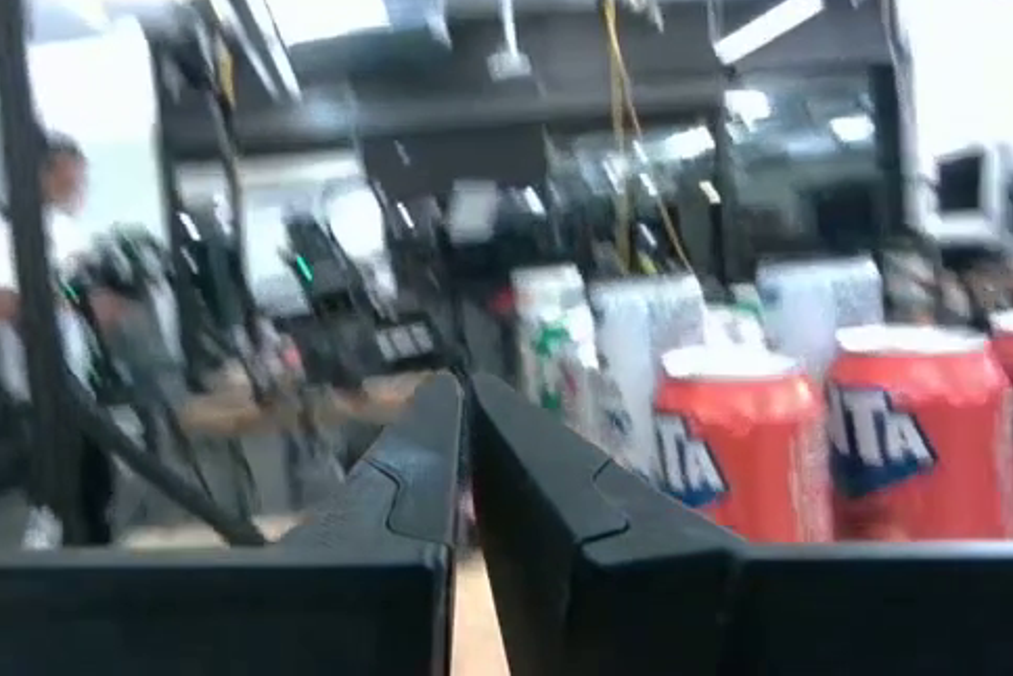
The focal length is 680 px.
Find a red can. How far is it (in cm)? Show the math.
Position in the image: (741, 453)
Endpoints: (658, 443), (823, 443)
Size in the image = 823 − 658 = 165 px
Physical size ≈ 6.6 cm
Distance = focal length × physical size / size in the image = 680 × 6.6 / 165 = 27.2 cm
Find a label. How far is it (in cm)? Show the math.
Position in the image: (882, 453)
Endpoints: (875, 390), (887, 486)
Size in the image = √((887 − 875)² + (486 − 390)²) = 97 px
Physical size ≈ 4.1 cm
Distance = focal length × physical size / size in the image = 680 × 4.1 / 97 = 28.7 cm
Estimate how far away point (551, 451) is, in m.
0.08
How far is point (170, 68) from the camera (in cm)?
370.8
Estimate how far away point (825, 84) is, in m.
3.98
